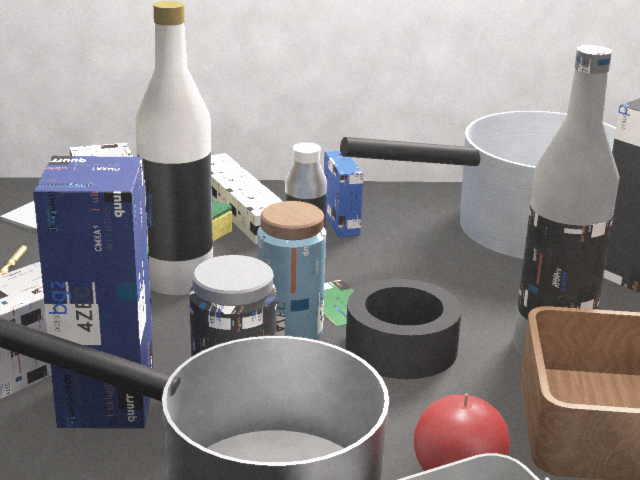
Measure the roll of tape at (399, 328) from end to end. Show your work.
Actual size ≈ 10.7 cm
Edge pixels: (346, 326), (459, 331)
Size in the image = √((459 - 346)² + (331 - 326)²) = 113 px
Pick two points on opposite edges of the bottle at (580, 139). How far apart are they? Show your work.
Actual size ≈ 24.1 cm
Edge pixels: (560, 306), (592, 45)
Size in the image = √((592 - 560)² + (306 - 45)²) = 263 px
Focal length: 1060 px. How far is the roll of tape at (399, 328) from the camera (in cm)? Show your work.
Depth = focal length × actual size / size in the image = 1060 × 10.7 / 113 = 100.4 cm
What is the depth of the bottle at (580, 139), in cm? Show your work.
Depth = focal length × actual size / size in the image = 1060 × 24.1 / 263 = 97.1 cm
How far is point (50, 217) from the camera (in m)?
0.823
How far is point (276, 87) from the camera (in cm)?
159.6
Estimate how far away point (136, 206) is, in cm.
84.5
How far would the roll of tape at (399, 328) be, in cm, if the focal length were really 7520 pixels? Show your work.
Depth = focal length × actual size / size in the image = 7520 × 10.7 / 113 = 712.1 cm
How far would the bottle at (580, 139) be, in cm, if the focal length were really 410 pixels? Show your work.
Depth = focal length × actual size / size in the image = 410 × 24.1 / 263 = 37.6 cm
